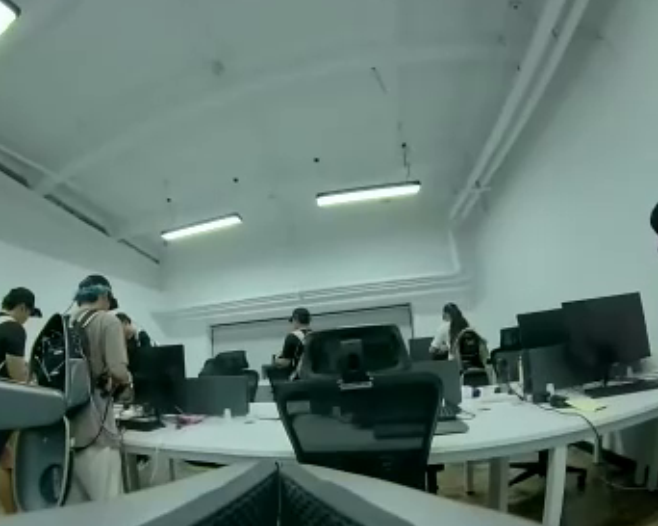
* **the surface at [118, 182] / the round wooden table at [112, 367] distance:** round wooden table not visible
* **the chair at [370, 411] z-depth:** 0.8 metres
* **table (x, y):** [526, 426]
